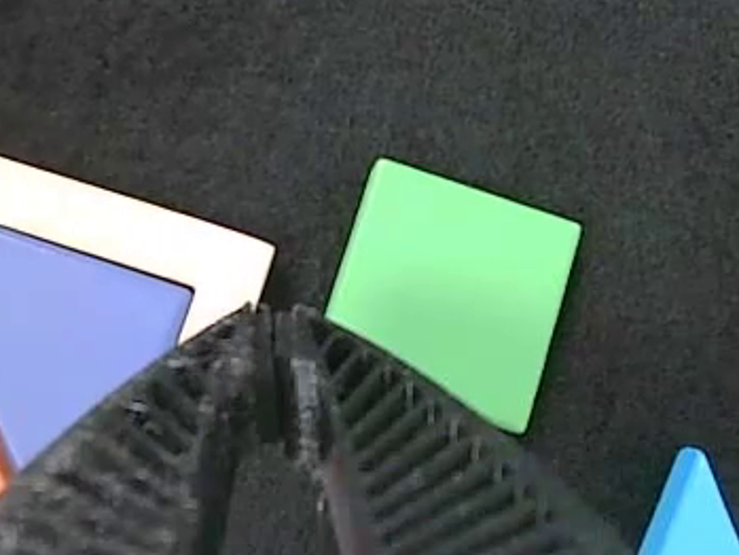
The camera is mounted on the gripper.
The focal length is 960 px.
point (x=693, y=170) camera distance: 169 mm
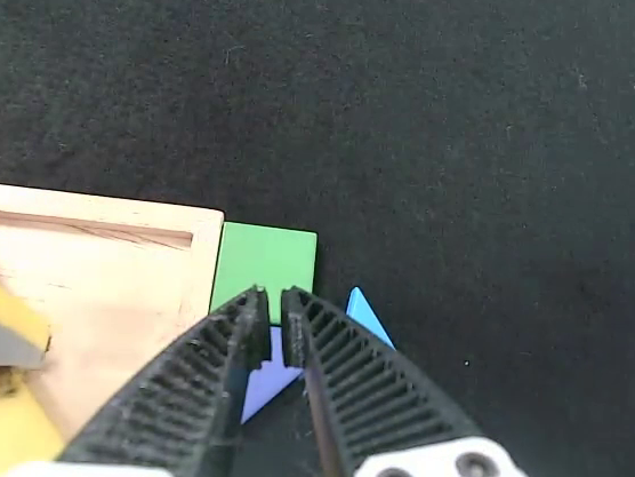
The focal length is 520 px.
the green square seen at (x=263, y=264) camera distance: 187 mm
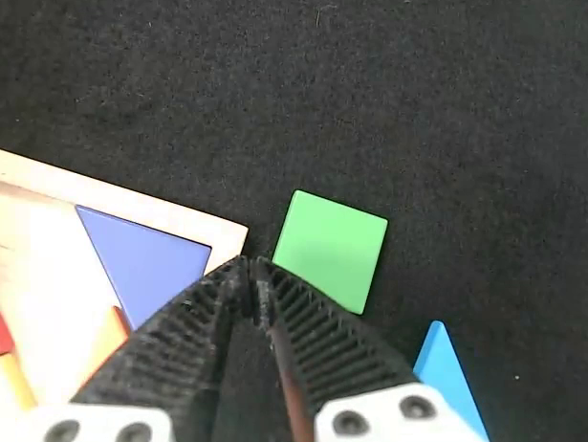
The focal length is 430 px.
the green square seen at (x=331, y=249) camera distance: 154 mm
